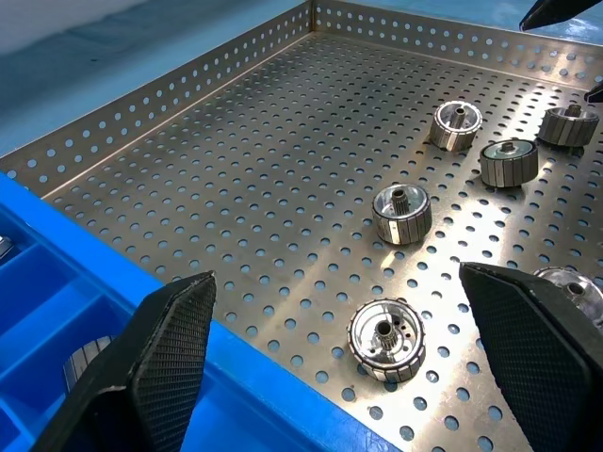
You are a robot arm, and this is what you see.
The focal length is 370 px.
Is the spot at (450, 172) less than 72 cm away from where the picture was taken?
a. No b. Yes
b
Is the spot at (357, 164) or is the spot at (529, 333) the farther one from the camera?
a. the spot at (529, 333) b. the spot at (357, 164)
b
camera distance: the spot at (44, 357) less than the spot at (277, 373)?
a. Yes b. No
b
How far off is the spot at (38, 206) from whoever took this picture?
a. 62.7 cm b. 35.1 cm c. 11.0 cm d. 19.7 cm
d
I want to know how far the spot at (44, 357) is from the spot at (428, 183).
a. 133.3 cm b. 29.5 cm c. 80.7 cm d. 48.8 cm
b
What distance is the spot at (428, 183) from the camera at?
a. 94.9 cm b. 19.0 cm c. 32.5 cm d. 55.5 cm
c
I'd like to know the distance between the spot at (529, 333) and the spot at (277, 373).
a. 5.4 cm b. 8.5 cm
b
